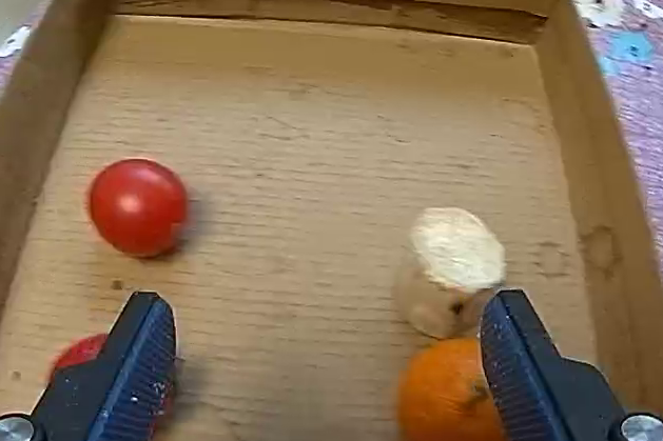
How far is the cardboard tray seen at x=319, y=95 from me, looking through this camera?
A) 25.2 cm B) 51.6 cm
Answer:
A) 25.2 cm
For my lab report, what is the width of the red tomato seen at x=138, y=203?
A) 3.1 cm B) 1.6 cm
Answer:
A) 3.1 cm
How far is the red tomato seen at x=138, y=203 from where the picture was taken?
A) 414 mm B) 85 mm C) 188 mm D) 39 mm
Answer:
C) 188 mm
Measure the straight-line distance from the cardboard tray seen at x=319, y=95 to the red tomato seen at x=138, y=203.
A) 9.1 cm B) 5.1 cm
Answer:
A) 9.1 cm
